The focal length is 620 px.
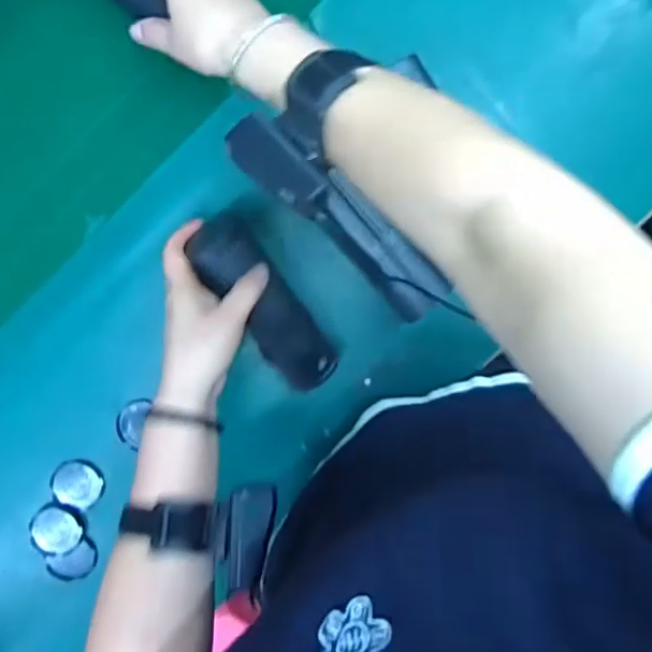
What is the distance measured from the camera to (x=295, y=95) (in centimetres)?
36.9

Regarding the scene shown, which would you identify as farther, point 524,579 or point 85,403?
point 85,403

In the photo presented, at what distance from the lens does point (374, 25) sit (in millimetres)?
545

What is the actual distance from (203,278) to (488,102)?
1.004 ft

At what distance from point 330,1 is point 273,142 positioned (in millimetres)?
249

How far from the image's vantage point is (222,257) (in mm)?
478

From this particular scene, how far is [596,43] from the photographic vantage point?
56.8cm

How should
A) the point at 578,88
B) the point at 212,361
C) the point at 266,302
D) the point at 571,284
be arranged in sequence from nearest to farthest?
the point at 571,284 < the point at 212,361 < the point at 266,302 < the point at 578,88

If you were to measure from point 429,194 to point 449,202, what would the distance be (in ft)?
0.040

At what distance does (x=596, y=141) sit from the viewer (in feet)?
1.896

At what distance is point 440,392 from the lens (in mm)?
541

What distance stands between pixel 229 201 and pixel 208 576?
12.75 inches

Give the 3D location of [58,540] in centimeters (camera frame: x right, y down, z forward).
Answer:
(-26.0, 20.9, 59.5)

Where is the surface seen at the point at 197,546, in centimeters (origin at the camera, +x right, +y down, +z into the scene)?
(-8.7, 14.9, 41.6)

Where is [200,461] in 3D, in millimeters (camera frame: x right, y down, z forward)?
(-89, 96, 436)

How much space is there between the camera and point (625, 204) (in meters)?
0.581

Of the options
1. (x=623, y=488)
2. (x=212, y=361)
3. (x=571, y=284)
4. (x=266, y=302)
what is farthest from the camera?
(x=266, y=302)

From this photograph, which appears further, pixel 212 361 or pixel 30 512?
pixel 30 512

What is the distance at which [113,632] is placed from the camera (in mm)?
384

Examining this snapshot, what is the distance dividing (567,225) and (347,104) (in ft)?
0.464

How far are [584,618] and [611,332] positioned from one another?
10.5 cm

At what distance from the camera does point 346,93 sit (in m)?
0.348

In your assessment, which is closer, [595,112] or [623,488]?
[623,488]
